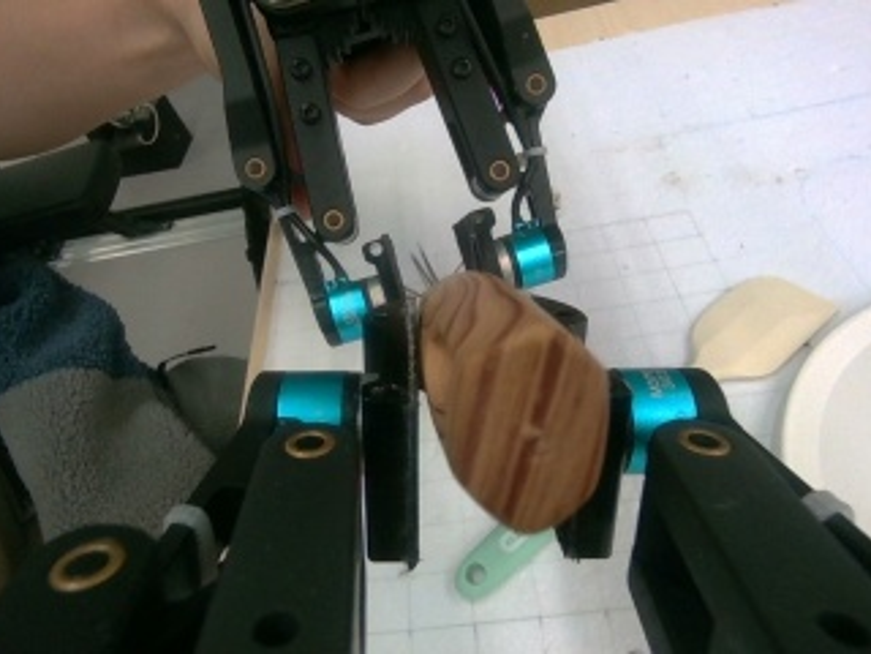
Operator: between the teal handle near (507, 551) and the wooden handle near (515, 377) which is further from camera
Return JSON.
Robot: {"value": "teal handle"}
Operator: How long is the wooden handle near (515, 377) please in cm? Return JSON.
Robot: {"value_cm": 3.2}
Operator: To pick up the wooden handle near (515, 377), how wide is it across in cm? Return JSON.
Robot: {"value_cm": 2.1}
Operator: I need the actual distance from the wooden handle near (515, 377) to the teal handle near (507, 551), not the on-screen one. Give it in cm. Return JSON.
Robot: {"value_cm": 17.3}
